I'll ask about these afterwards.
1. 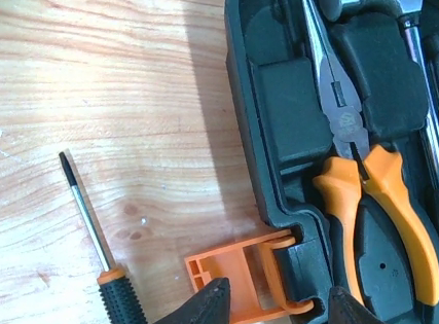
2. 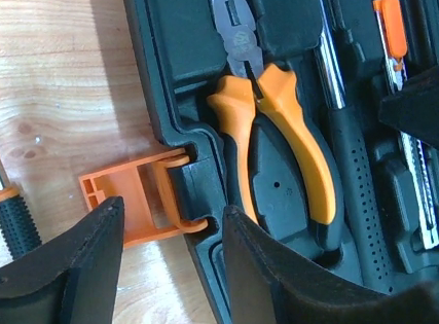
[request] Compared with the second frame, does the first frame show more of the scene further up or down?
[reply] up
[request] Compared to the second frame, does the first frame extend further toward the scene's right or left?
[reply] left
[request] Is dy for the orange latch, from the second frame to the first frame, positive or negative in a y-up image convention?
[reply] negative
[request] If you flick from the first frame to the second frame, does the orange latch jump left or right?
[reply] left
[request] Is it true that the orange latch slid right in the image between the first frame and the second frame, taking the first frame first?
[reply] no
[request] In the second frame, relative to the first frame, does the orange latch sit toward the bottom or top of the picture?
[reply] top
